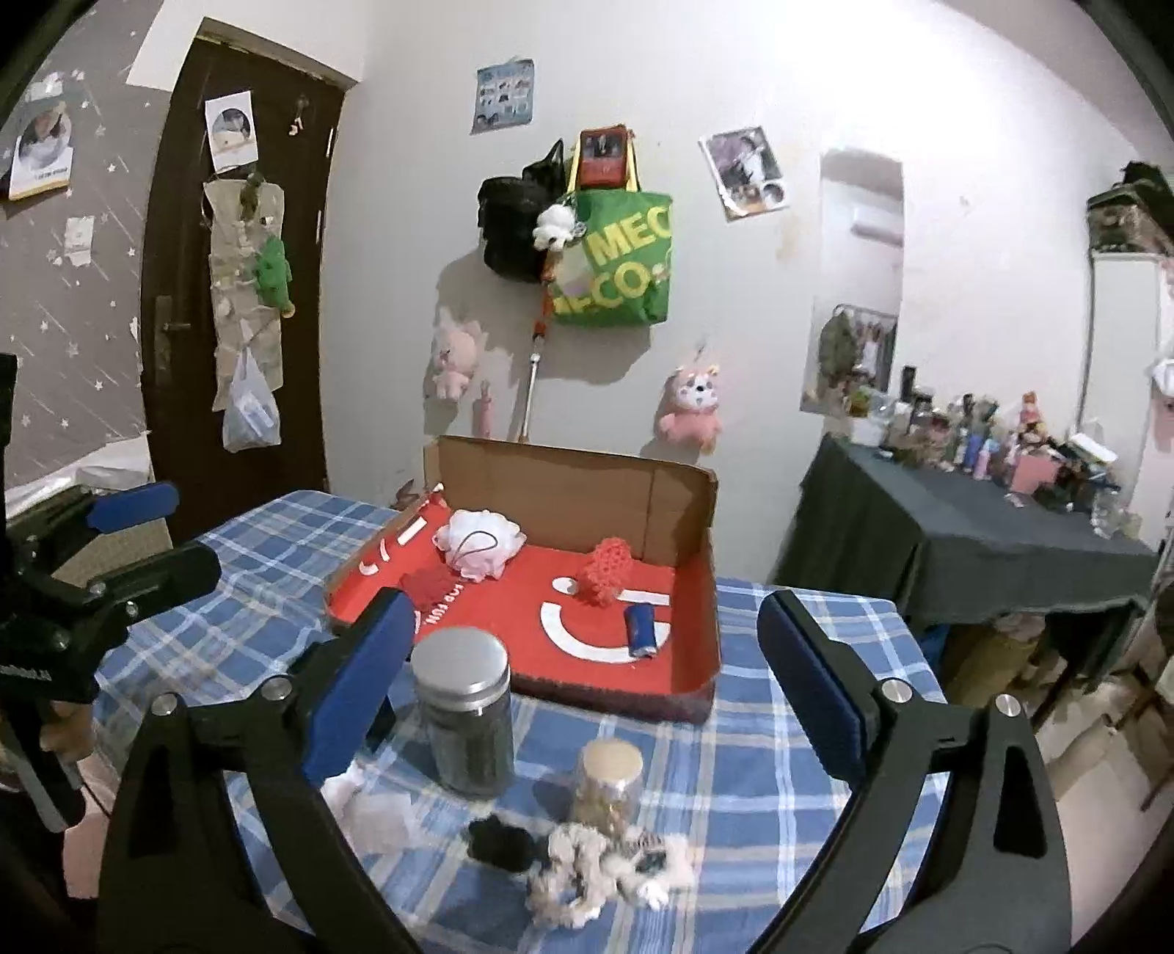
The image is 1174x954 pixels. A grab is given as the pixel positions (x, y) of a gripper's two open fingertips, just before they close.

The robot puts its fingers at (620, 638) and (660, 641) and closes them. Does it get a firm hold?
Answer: Yes

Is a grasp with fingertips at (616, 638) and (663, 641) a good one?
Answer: Yes

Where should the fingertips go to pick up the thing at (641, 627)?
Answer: [[616, 631], [663, 634]]

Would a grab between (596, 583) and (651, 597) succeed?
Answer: No

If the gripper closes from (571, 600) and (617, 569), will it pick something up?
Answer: No

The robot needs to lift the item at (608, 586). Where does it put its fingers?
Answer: [[579, 559], [640, 582]]

